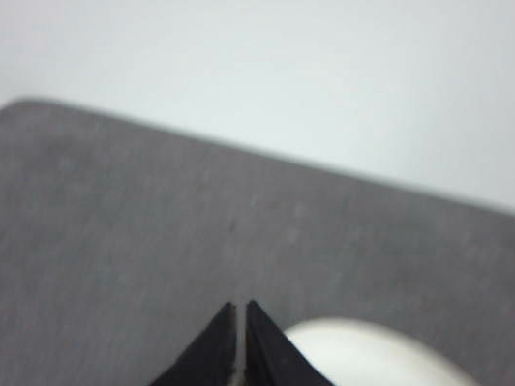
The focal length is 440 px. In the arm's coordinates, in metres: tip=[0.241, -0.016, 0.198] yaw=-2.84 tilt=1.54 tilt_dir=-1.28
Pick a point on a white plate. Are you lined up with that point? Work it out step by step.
White plate: at (379, 384)
Where the gripper would land if it went straight down: below the image
Gap right in the image ≈ 0.157 m
Gap up in the image ≈ 0.178 m
Image right, in the arm's axes = (cos(yaw), sin(yaw)) = (cos(-2.84), sin(-2.84)) = (-0.955, -0.297)
Image up, in the arm's axes = (-sin(yaw), cos(yaw)) = (0.297, -0.955)
Move = gap right × image right + gap up × image up = 0.157 × (-0.955, -0.297) + 0.178 × (0.297, -0.955) = (-0.097, -0.217) m
New position = tip + move = (0.241, -0.016) + (-0.097, -0.217) = (0.144, -0.233) m
Distance to move = √((-0.097)² + (-0.217)²) = 0.238 m
Lined up (within 0.02 m)? 0.238 ≥ 0.02, so no
